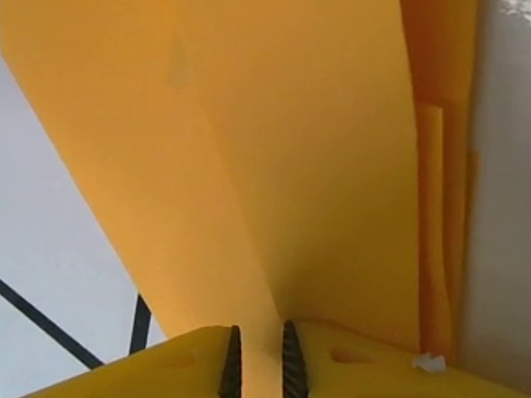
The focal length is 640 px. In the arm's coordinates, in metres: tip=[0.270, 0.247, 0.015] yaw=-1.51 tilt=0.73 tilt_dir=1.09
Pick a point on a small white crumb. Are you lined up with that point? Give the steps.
Small white crumb: pixel (433, 364)
Going straight down, the gripper lands at: (274, 351)
Offset right in the image ~ 0.026 m
Offset up in the image ~ 0.007 m, after correcting for the viewing angle (in raw pixels, the point is below the landing spot)
Image right, in the arm's axes = (cos(yaw), sin(yaw)) = (cos(-1.51), sin(-1.51)) = (0.061, -0.998)
Image up, in the arm's axes = (-sin(yaw), cos(yaw)) = (0.998, 0.061)
Move = offset right * image right + offset up * image up = 0.026 * (0.061, -0.998) + 0.007 * (0.998, 0.061) = (0.009, -0.026) m
New position = tip + move = (0.270, 0.247) + (0.009, -0.026) = (0.279, 0.221) m
Length of the move = sqrt(0.009**2 + (-0.026)**2) = 0.028 m
Lined up (within 0.02 m)? 0.028 >= 0.02, so no
